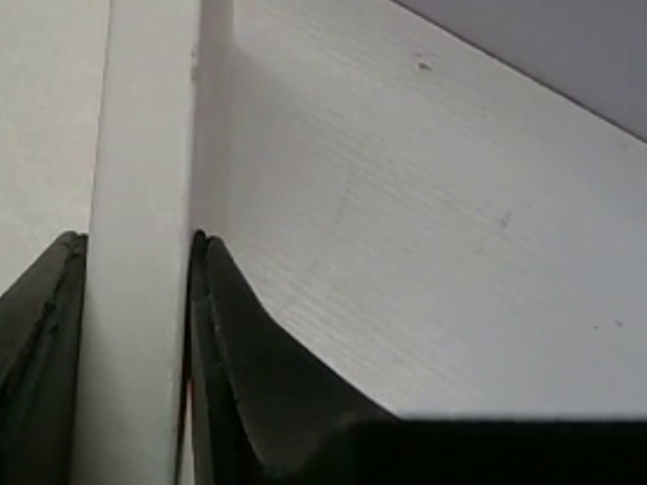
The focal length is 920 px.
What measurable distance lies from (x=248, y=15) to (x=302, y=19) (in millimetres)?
26

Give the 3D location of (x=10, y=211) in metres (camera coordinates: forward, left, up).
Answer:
(0.161, 0.057, 0.006)

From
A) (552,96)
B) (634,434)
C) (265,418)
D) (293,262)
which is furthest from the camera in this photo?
(552,96)

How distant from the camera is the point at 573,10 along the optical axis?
381mm

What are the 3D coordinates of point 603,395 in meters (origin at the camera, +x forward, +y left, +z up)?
(0.410, -0.114, -0.063)

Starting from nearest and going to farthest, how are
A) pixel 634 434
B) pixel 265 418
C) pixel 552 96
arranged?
pixel 634 434 → pixel 265 418 → pixel 552 96

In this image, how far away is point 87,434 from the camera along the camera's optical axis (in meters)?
0.118

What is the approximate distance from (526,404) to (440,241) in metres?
0.076

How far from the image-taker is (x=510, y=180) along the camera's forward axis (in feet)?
1.400

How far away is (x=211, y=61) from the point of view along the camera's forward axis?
14.9cm

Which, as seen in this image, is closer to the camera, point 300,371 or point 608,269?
point 300,371

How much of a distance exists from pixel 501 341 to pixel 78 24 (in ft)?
0.926

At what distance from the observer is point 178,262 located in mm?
124

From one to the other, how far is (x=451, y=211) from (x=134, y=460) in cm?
31.6

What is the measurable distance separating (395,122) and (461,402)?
0.126 meters

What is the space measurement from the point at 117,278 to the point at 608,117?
35.4cm

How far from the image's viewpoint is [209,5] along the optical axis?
0.142 m

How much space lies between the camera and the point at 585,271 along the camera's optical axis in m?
0.421

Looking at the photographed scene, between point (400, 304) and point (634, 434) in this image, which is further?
point (400, 304)

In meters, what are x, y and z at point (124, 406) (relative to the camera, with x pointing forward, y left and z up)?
(0.120, 0.026, -0.022)

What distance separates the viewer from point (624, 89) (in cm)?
41.1

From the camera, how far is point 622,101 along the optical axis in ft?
1.376

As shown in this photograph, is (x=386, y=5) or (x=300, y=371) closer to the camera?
(x=300, y=371)
